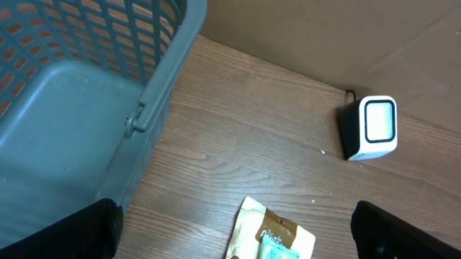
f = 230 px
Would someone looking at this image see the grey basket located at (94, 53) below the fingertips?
No.
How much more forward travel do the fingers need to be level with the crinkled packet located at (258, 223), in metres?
Something like 0.230 metres.
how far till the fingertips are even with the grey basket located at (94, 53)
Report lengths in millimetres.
The grey basket located at (94, 53): 333 millimetres.
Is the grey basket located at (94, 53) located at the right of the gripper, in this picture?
No.
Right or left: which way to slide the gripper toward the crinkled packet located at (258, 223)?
I'd say right.
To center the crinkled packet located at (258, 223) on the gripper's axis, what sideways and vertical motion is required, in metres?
It's 0.047 metres right and 0.260 metres down.
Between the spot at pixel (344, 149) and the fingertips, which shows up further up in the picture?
In the picture, the spot at pixel (344, 149) appears further up.
